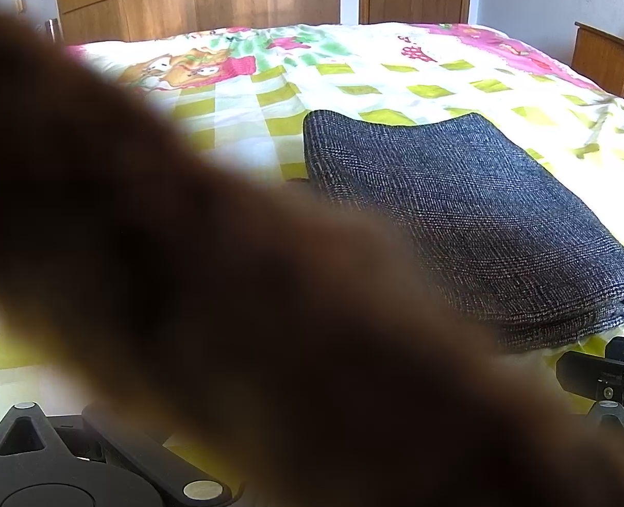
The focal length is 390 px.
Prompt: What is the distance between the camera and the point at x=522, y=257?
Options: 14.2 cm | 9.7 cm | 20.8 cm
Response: 20.8 cm

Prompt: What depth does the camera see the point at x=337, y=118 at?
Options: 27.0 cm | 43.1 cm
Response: 27.0 cm

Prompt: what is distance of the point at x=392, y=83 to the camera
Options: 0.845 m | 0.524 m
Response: 0.524 m

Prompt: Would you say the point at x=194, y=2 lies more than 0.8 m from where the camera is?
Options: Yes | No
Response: Yes

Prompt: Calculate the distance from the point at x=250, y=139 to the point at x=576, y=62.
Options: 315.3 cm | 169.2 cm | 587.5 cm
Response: 169.2 cm

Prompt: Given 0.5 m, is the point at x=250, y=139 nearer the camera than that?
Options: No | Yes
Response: Yes

